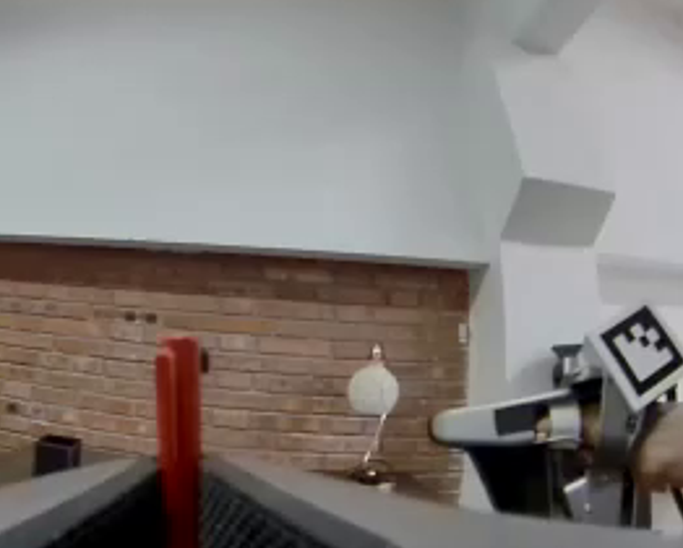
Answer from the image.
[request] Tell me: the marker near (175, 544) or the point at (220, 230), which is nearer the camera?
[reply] the marker near (175, 544)
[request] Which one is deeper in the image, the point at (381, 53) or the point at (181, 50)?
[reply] the point at (381, 53)
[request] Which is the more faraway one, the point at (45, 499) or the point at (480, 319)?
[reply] the point at (480, 319)
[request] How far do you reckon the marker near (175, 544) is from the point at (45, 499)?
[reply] 0.05 m
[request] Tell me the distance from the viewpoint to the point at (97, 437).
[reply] 1.00 m
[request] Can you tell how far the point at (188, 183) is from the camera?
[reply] 1.12 m
